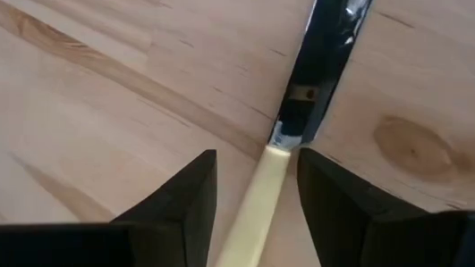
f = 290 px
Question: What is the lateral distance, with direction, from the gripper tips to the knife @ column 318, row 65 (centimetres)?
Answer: 1.6 cm right.

